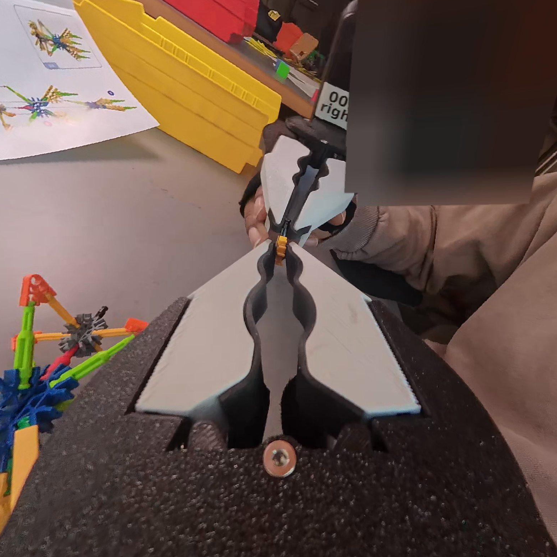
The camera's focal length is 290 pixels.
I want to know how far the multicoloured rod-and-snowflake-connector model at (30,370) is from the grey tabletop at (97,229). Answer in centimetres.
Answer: Roughly 15.7 cm.
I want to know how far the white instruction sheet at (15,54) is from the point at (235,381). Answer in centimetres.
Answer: Roughly 39.6 cm.
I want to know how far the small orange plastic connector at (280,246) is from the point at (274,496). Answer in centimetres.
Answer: Roughly 10.6 cm.
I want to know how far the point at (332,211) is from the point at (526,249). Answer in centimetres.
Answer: Roughly 30.2 cm.
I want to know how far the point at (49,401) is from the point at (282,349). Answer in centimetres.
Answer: Roughly 16.9 cm.
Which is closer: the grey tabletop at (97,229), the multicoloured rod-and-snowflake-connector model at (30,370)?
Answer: The multicoloured rod-and-snowflake-connector model.
